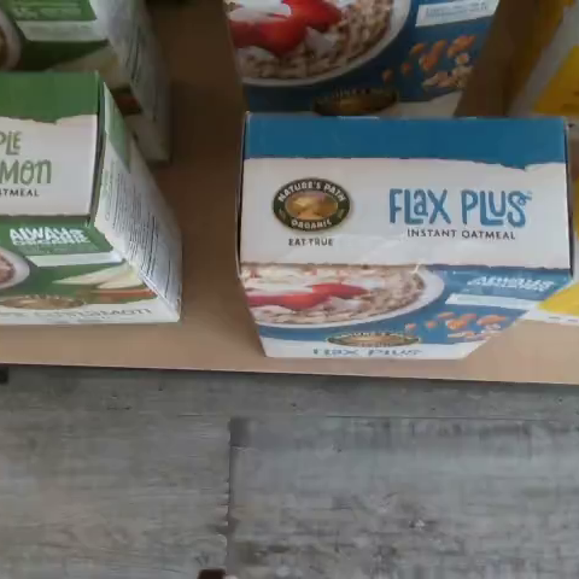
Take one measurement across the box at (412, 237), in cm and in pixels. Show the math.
Real size ≈ 12.2 cm
Edges: (240, 234), (568, 240)
Apparent size = sqrt((568 - 240)^2 + (240 - 234)^2) = 328 px
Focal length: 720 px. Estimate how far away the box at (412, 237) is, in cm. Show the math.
Distance from the camera = focal length * real size / apparent size = 720 * 12.2 / 328 = 26.8 cm
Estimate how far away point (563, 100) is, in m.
0.434
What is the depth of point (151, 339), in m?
0.473
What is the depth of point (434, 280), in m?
0.284
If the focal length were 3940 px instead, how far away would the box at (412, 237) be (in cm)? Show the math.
Distance from the camera = focal length * real size / apparent size = 3940 * 12.2 / 328 = 146.5 cm
